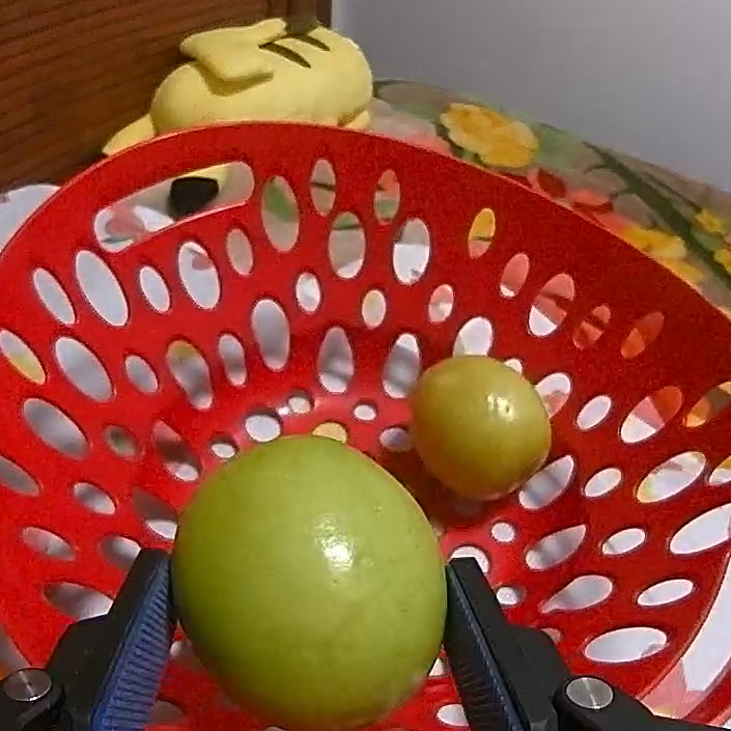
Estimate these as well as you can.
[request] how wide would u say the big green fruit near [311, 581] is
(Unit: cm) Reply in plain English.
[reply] Maybe 4.6 centimetres.
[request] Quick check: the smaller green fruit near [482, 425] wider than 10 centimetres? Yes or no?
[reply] no
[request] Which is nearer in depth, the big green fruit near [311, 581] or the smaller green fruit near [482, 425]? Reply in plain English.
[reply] The big green fruit is the nearer one.
